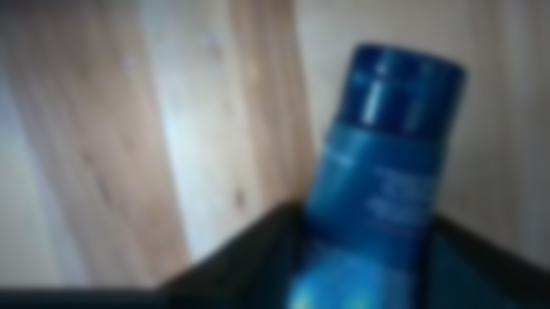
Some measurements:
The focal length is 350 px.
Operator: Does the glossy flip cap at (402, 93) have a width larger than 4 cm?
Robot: No
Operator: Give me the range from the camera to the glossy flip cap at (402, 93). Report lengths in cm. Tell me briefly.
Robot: The distance between the lens and the glossy flip cap at (402, 93) is 7.7 cm.
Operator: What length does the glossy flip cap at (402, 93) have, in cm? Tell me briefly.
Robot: A ruler laid along the glossy flip cap at (402, 93) would read about 2.6 cm.
